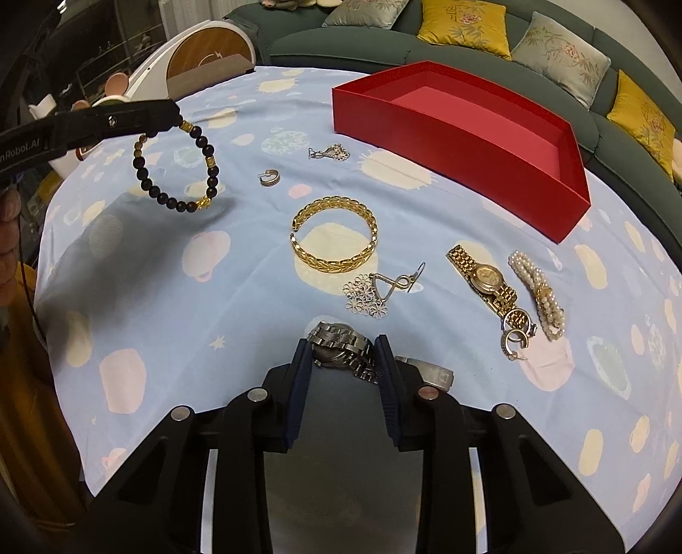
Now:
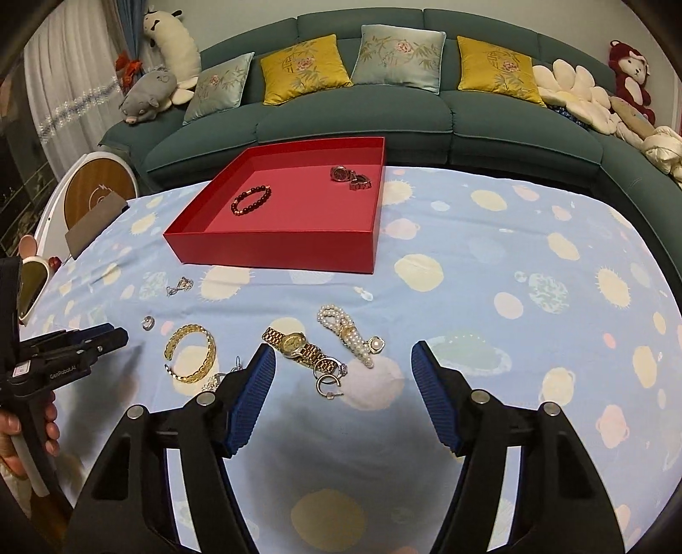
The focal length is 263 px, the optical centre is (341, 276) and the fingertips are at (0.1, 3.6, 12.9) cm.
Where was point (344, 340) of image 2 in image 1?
[540, 299]
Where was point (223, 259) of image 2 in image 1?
[398, 147]
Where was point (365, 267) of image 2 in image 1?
[557, 235]
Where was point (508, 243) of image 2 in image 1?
[643, 284]
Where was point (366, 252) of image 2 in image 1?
[571, 220]
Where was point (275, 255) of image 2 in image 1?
[469, 171]
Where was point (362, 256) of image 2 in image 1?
[564, 222]
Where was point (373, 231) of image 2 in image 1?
[588, 204]
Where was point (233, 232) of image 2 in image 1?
[434, 118]
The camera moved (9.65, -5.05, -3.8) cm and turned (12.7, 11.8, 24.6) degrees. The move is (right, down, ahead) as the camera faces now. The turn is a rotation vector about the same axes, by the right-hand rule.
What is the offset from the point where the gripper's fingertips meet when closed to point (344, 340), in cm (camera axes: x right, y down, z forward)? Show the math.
Same point in image 1: (540, 299)
Lens distortion: too large to triangulate
Depth ≈ 19.1 cm
Right of the camera ≈ 0.2 cm
Down from the camera ≈ 4.8 cm
From the fingertips = (right, down, depth) - fingertips = (0.2, 4.8, 19.1) - (0.1, 3.6, 12.9) = (0.1, 1.2, 6.2) cm
Between the fingers? no
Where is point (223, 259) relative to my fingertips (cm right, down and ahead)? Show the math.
Same point in image 1: (398, 147)
Lens distortion: too large to triangulate
Depth ≈ 26.5 cm
Right of the camera ≈ -12.7 cm
Down from the camera ≈ -1.9 cm
From the fingertips = (right, down, depth) - fingertips = (-12.7, -1.9, 26.5) - (0.1, 3.6, 12.9) = (-12.8, -5.5, 13.6) cm
Between the fingers? no
